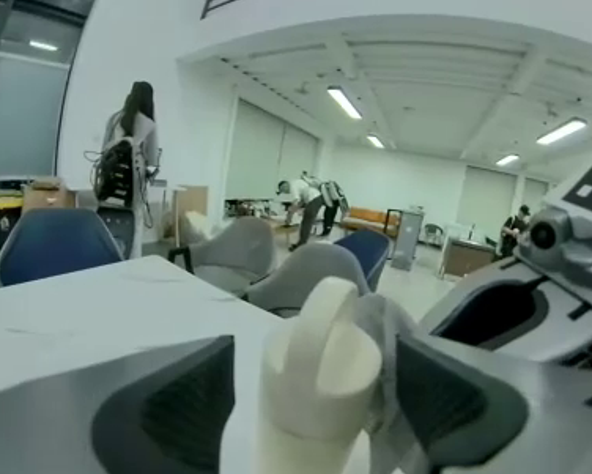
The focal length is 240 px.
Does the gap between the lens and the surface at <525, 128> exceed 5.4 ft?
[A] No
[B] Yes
[B] Yes

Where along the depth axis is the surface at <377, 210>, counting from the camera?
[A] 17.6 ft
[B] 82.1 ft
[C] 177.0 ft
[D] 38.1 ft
[A] 17.6 ft

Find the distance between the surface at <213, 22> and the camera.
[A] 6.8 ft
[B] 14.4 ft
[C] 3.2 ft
[A] 6.8 ft

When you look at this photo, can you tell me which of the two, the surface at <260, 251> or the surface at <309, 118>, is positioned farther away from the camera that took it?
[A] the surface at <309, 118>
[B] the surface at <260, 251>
[A] the surface at <309, 118>

